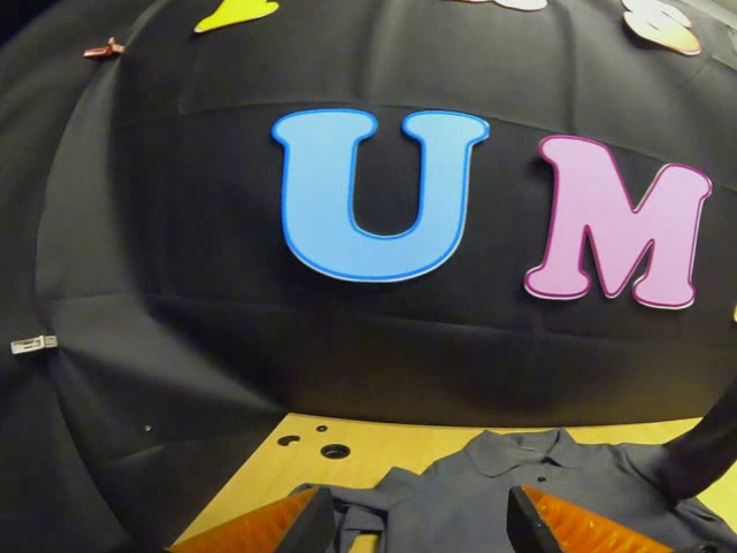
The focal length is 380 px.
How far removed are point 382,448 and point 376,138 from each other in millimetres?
602

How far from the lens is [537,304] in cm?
56.8

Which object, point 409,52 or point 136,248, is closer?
point 409,52

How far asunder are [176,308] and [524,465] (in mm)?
730

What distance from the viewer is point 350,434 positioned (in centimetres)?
65.3

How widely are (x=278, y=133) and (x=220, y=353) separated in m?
0.474

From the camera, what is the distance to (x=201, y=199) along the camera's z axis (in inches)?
23.64

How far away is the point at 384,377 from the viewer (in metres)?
0.660

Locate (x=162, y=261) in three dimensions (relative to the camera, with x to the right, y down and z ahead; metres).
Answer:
(-0.396, -0.047, 0.631)

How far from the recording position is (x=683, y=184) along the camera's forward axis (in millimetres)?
470

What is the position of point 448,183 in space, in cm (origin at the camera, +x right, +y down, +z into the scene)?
(12.0, -16.9, 55.2)

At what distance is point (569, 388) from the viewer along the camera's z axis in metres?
0.594

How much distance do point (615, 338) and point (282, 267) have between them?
0.612m

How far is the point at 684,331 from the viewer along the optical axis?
51.3cm

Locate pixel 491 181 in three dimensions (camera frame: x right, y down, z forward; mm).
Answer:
(188, -178, 545)

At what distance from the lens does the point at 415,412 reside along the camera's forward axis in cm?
67.4

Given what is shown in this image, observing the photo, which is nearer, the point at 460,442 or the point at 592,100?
the point at 592,100

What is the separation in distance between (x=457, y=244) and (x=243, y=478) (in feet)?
1.808

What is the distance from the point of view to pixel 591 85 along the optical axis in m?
0.484

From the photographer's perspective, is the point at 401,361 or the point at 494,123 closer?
the point at 494,123

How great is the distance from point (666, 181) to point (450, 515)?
726 millimetres
